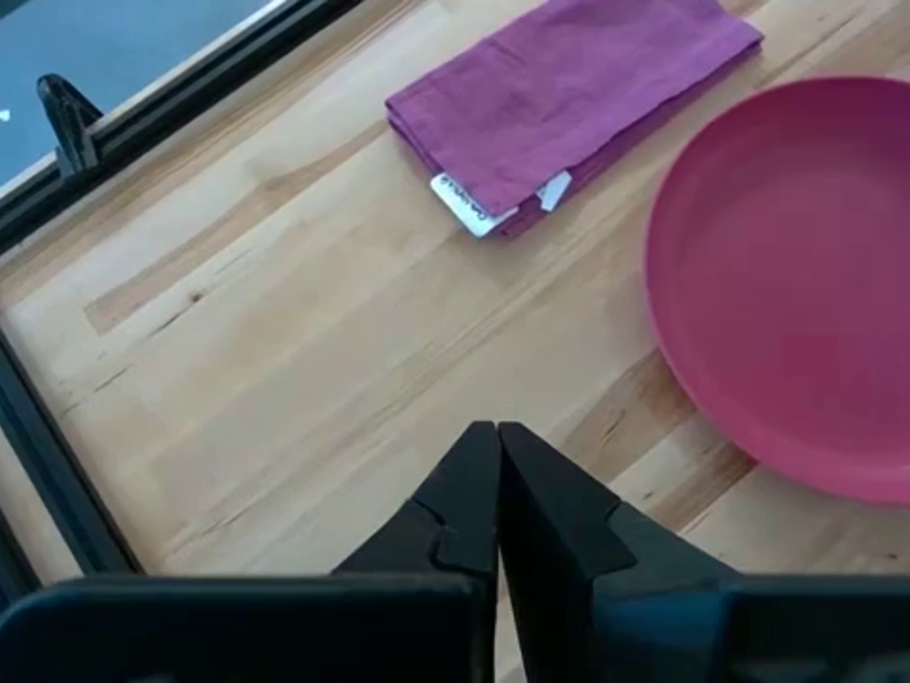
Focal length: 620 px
need to line the fingers up with the plate near (863, 285), which way, left or right? Answer 'unknown' if you can't see it.
Answer: Right for the plate near (863, 285).
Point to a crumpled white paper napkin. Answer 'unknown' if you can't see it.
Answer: unknown
